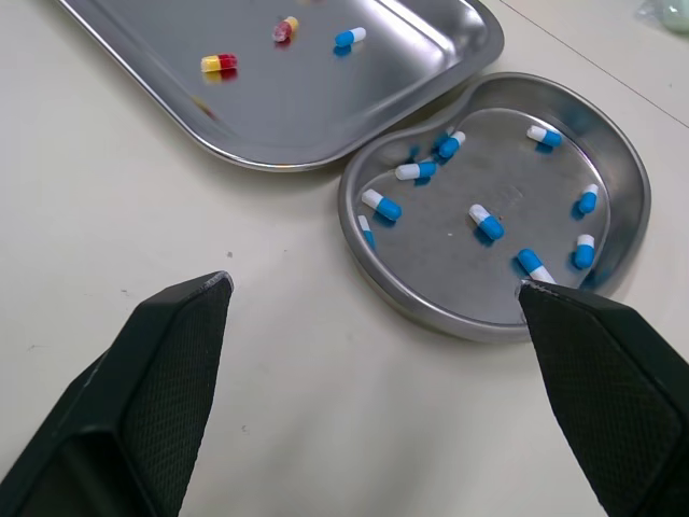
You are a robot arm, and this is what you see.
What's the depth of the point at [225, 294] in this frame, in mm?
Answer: 96 mm
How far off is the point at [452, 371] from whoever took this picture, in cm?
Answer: 17.0 cm
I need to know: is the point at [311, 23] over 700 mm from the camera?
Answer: no
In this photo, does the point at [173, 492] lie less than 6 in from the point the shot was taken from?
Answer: yes
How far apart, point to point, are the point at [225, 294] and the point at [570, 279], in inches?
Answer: 6.7 in
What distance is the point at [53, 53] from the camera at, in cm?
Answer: 20.8 cm
